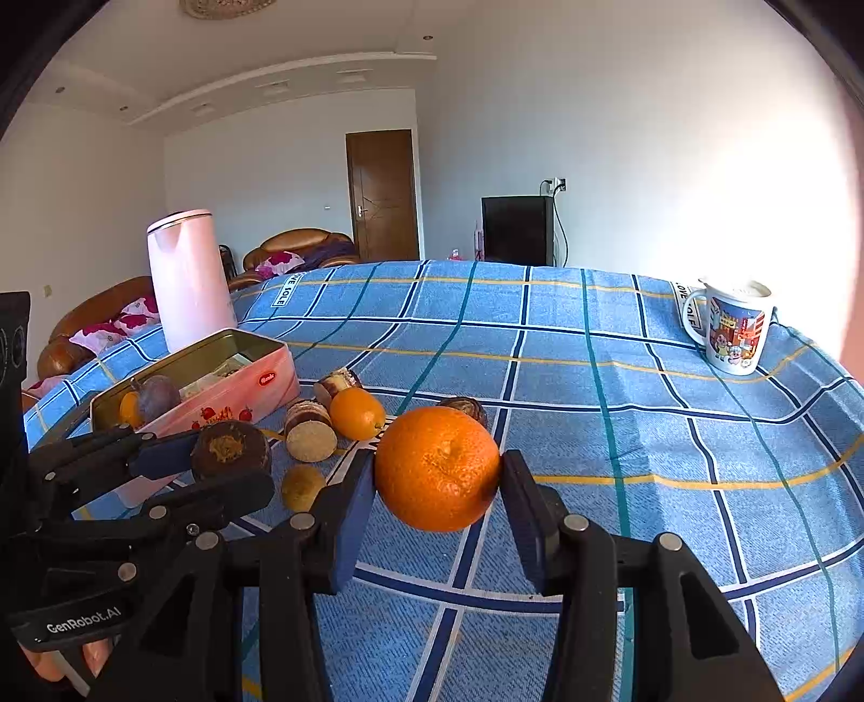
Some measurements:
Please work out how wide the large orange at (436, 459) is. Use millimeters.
Close to 43 millimeters.
